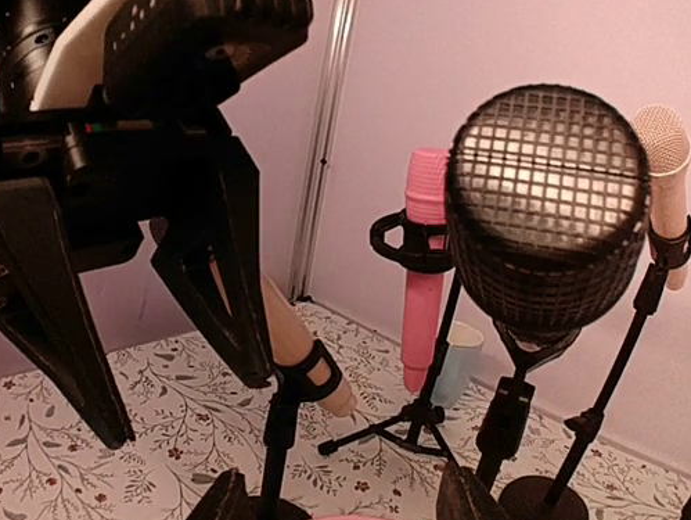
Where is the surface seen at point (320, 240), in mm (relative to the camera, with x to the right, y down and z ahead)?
(-51, -40, 964)

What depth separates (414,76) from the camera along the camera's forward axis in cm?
77.8

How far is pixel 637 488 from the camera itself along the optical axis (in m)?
0.498

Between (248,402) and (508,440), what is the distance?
1.441 ft

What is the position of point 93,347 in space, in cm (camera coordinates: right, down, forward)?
(-6.7, 2.4, 11.2)

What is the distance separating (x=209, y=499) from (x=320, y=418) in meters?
0.532

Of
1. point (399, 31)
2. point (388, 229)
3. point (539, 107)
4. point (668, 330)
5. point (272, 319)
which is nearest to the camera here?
point (539, 107)

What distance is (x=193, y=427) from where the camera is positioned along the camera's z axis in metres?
0.516

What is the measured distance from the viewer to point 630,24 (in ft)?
1.760

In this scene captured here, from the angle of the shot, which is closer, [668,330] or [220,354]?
[220,354]

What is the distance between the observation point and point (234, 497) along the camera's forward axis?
82mm

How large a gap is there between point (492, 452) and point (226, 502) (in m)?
0.179

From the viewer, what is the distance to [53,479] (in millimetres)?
379

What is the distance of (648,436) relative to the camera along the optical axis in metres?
0.592

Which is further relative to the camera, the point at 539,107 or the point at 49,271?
the point at 49,271

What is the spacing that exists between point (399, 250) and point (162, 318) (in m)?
0.541

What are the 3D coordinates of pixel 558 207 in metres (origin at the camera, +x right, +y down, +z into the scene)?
(0.034, -0.008, 0.070)

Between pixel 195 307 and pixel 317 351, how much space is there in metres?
0.150

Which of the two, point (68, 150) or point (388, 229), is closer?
point (68, 150)

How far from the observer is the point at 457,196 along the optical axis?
0.078 m

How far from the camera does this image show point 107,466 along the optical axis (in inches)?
16.51

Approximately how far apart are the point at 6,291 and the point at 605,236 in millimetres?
164

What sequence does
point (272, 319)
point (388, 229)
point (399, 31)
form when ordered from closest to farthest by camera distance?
point (272, 319) < point (388, 229) < point (399, 31)
